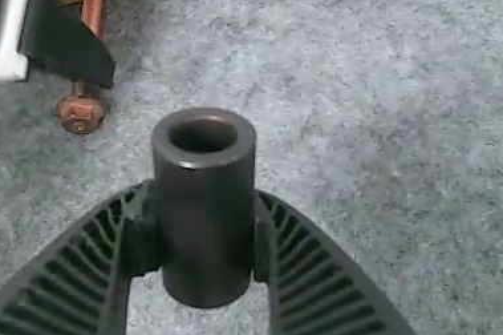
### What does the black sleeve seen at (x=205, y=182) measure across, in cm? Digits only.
2.0

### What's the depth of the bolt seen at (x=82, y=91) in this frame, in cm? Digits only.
26.2

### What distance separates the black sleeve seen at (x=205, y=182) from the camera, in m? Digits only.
0.111

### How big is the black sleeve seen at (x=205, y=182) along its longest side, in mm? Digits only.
43

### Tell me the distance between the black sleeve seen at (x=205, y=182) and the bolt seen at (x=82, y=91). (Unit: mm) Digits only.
165

